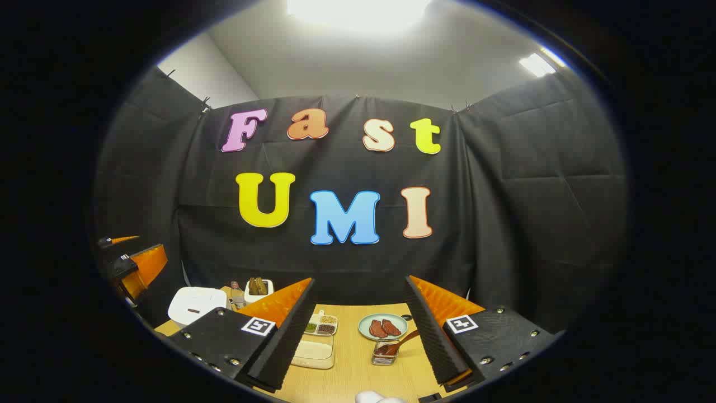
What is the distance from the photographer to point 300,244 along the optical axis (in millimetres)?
833

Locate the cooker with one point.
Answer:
(196,305)

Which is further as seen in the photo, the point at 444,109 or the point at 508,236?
the point at 444,109

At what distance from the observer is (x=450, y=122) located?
1048 millimetres

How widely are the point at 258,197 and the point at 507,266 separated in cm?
129.3

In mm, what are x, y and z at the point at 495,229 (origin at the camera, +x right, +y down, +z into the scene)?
(690, 138, 725)

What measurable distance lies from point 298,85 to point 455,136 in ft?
7.293

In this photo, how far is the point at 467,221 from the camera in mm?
887

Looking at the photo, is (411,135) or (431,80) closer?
(411,135)

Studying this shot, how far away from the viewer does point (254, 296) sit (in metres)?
0.510

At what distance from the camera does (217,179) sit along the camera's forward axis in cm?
77.3

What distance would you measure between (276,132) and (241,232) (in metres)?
0.640

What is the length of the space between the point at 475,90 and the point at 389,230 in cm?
255.2

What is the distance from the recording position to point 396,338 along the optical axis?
47.5cm

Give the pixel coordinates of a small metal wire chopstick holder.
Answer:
(386,353)

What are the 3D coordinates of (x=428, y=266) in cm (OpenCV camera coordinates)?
(37.4, 38.1, 89.0)

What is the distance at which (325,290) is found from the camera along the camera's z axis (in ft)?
2.702

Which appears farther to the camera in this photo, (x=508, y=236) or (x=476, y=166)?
(x=476, y=166)

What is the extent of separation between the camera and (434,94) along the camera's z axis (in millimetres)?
1819
